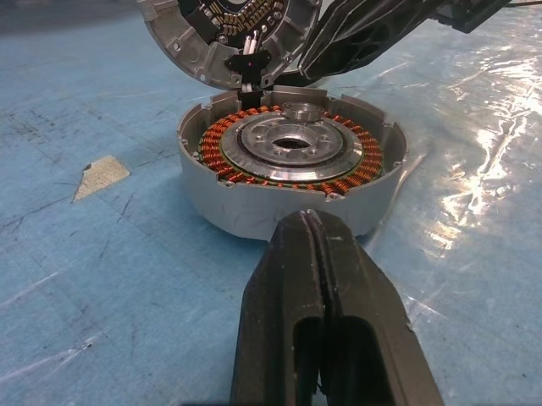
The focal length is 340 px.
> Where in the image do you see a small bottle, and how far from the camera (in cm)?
small bottle not found
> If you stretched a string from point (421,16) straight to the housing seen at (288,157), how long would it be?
8.6 centimetres
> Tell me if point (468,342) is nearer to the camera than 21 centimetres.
yes
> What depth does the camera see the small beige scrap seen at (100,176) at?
16.5 centimetres
